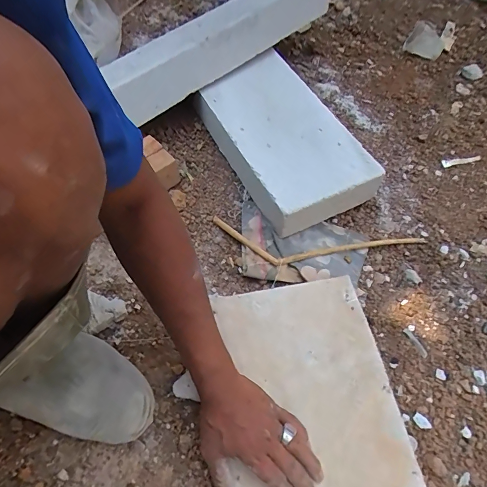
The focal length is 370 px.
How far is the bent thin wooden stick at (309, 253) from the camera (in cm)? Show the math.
Endpoints: (213, 219), (427, 242)
True size ≈ 36.7 cm
Apparent size = √((427 - 213)² + (242 - 219)²) = 215 px
Depth = focal length × true size / apparent size = 370 × 36.7 / 215 = 63.2 cm
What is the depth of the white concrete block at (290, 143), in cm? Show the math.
Endpoints: (238, 67), (343, 212)
True size ≈ 33.8 cm
Apparent size = √((343 - 238)² + (212 - 67)²) = 179 px
Depth = focal length × true size / apparent size = 370 × 33.8 / 179 = 69.9 cm
